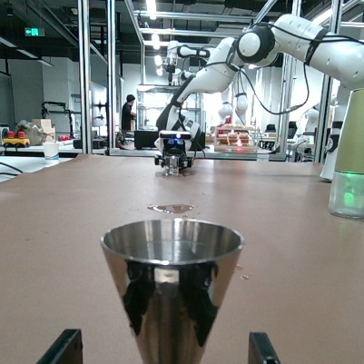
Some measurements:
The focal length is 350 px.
Prompt: Determine the lateral and vertical displacement of the end effector required to align it with the metal cup at column 171, row 300 in the tool frame.
Response: right by 0.6 cm, then up by 4.4 cm

